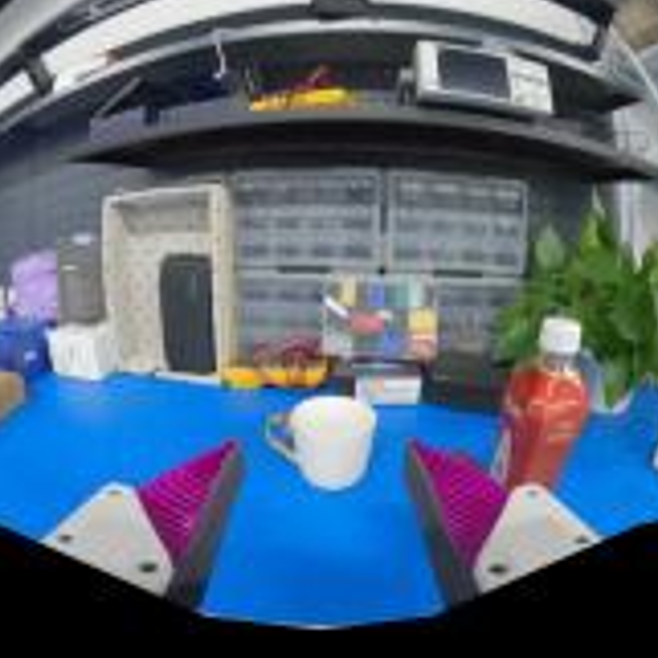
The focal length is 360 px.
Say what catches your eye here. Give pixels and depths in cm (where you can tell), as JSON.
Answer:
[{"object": "white container", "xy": [79, 353], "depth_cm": 57.4}, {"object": "blue table", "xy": [312, 553], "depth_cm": 27.7}, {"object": "red bottle", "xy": [545, 410], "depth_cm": 19.0}, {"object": "white mug", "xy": [329, 443], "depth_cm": 33.0}, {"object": "green potted plant", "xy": [631, 300]}]

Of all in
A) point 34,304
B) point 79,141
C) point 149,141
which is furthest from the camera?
point 79,141

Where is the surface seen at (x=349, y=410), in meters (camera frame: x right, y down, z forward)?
(0.024, 0.095, 0.405)

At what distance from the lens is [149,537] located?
0.072 metres

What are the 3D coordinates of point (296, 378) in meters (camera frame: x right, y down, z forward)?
(-0.054, 0.082, 0.588)

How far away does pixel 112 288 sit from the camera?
594mm

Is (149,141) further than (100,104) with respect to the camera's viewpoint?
No

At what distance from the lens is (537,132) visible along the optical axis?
416 mm

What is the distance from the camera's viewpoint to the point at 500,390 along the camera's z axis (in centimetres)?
48.8

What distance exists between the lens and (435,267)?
2.053 feet

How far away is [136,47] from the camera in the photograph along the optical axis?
565 millimetres

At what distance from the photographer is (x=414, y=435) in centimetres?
47.7

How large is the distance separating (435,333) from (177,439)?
0.443 m

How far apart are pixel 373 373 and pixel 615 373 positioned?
36.9 centimetres

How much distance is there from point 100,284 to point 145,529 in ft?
2.378

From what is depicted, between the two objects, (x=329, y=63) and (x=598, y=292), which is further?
(x=329, y=63)

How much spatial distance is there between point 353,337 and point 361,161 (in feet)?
1.315

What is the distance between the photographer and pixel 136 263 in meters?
0.653
